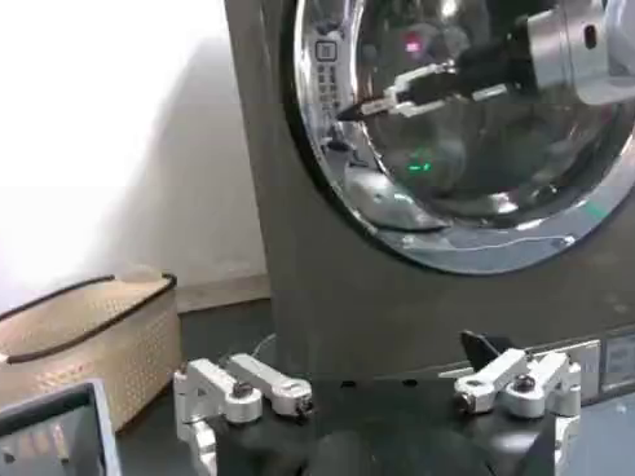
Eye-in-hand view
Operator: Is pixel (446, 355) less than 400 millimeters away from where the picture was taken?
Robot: No.
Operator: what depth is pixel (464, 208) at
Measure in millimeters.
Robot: Approx. 554 millimeters.
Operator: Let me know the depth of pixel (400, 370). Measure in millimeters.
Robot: Approx. 631 millimeters.
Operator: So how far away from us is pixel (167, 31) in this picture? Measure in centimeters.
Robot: Approx. 132.7 centimeters.
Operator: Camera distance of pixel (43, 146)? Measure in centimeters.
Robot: Approx. 132.8 centimeters.
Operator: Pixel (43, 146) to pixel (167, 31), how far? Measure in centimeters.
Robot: Approx. 50.1 centimeters.
